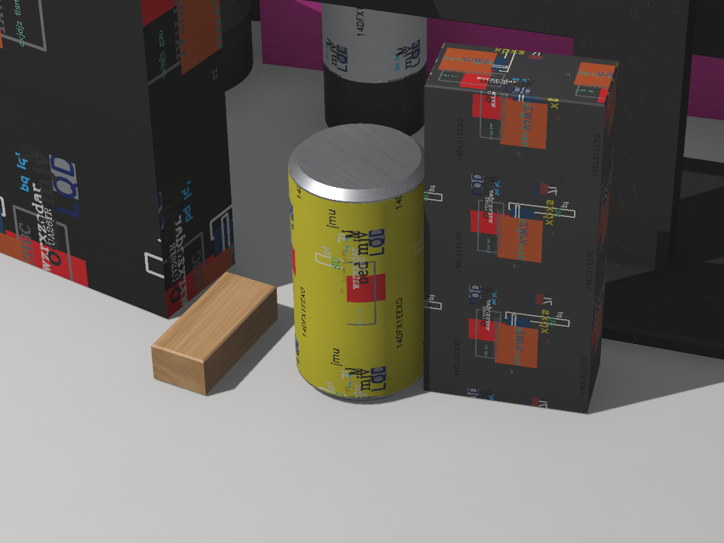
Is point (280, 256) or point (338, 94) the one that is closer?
point (280, 256)

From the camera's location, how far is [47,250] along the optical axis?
110.7 centimetres

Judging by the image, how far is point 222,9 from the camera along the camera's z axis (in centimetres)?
123.9

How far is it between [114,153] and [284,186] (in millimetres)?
164

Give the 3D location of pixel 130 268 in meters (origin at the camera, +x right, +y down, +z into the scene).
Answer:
(-0.118, -0.001, 1.075)

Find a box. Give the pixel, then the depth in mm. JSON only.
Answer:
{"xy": [516, 223], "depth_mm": 959}

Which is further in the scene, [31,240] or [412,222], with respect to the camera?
[31,240]

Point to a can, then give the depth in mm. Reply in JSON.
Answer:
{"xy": [358, 260], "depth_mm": 970}

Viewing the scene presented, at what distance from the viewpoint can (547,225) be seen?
3.133 feet

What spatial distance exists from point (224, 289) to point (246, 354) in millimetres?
36

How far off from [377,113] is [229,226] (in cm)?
14.6

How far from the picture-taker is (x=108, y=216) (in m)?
1.064

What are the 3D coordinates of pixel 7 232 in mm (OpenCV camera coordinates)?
(-188, -21, 1118)

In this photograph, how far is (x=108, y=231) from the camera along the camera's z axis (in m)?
1.070

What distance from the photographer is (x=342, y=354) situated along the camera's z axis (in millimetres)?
1003

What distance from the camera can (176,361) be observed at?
1024 millimetres

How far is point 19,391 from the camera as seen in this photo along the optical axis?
103.2cm

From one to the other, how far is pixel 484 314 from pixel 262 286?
131 millimetres
